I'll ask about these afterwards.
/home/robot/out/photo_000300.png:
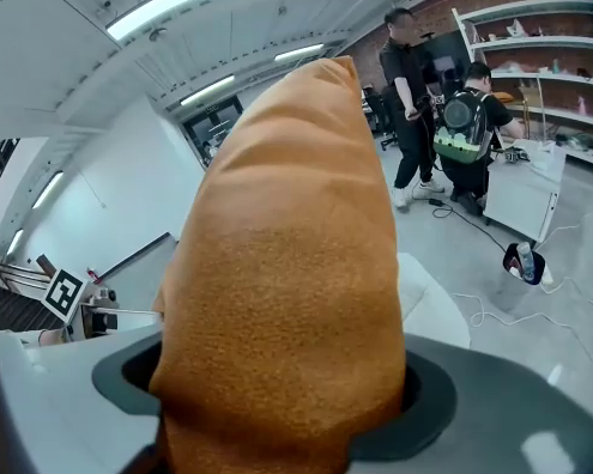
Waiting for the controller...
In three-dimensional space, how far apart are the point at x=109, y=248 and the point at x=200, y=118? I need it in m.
3.98 m

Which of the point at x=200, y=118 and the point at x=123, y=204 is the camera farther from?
the point at x=200, y=118

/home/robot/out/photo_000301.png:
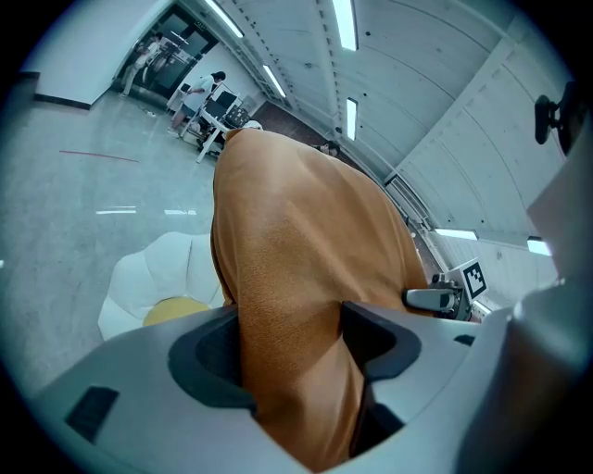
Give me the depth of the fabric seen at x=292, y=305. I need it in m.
0.07 m

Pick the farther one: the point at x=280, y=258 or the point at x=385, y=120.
the point at x=385, y=120

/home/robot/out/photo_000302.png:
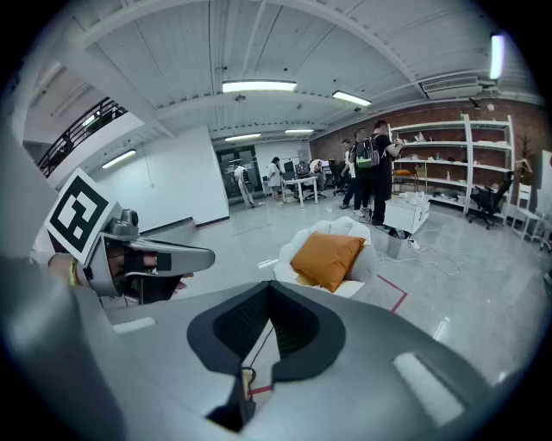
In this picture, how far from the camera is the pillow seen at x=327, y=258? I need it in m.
0.77 m

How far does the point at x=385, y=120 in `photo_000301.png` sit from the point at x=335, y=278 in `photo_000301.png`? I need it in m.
3.22 m

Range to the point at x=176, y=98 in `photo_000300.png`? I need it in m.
2.63 m

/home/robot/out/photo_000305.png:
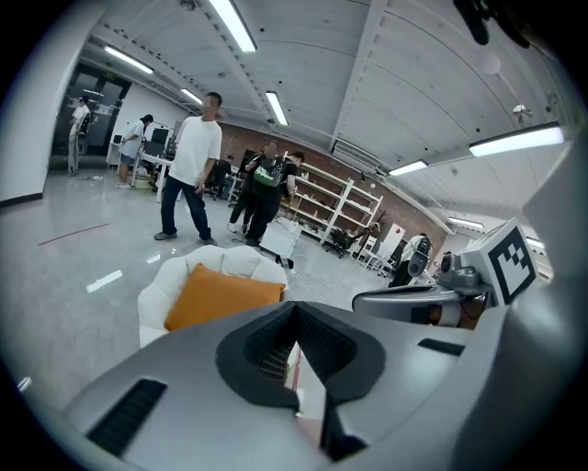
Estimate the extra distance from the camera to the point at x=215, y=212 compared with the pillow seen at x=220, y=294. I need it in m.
2.07 m

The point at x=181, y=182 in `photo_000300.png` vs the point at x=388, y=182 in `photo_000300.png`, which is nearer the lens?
the point at x=388, y=182 in `photo_000300.png`

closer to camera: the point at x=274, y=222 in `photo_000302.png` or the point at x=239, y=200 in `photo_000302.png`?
the point at x=274, y=222 in `photo_000302.png`

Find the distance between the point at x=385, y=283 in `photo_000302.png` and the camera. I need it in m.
0.85 m

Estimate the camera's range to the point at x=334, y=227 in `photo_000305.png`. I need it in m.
3.79 m

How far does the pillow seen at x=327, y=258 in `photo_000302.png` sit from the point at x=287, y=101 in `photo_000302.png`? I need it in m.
3.44 m

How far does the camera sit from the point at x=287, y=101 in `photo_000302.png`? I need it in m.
2.44 m

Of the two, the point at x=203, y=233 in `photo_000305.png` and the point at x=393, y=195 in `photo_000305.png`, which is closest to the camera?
the point at x=203, y=233 in `photo_000305.png`

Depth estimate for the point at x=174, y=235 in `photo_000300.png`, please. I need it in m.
3.14 m

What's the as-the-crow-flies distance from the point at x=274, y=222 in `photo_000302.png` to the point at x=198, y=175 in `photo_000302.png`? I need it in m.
2.52 m

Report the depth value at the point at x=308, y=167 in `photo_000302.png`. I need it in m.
3.18 m

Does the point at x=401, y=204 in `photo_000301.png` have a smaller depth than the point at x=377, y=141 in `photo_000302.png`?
no

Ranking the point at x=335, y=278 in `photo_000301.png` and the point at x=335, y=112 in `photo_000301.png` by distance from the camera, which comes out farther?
the point at x=335, y=112 in `photo_000301.png`

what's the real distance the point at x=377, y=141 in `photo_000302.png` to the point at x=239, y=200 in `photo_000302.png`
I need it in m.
4.91 m

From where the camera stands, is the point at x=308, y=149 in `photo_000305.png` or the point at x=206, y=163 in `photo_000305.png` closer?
the point at x=206, y=163 in `photo_000305.png`

